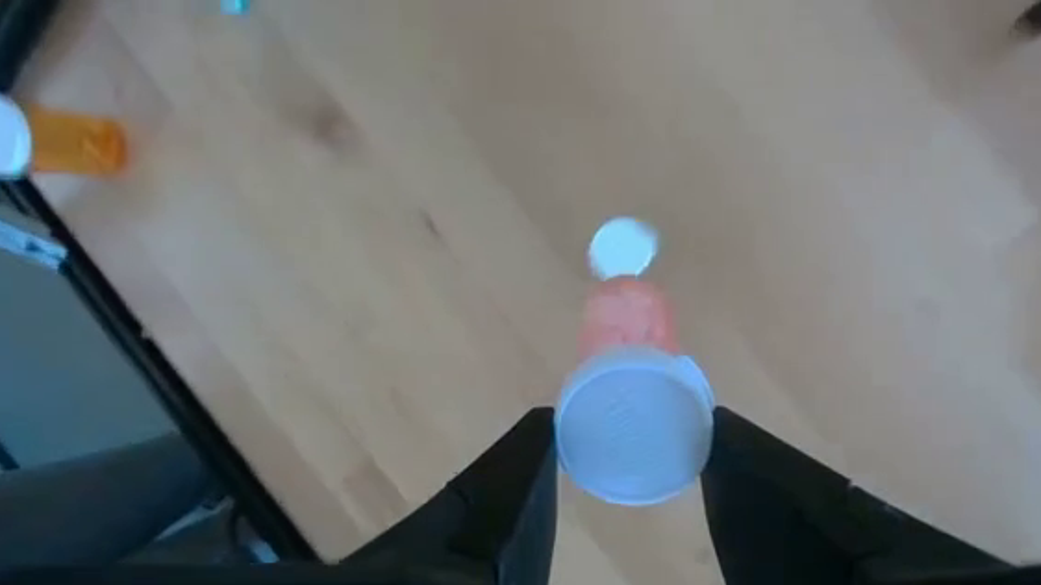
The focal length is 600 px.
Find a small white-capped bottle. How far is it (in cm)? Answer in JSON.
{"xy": [623, 250], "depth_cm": 25.2}
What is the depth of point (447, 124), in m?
0.33
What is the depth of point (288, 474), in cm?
41.3
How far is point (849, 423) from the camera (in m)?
0.29
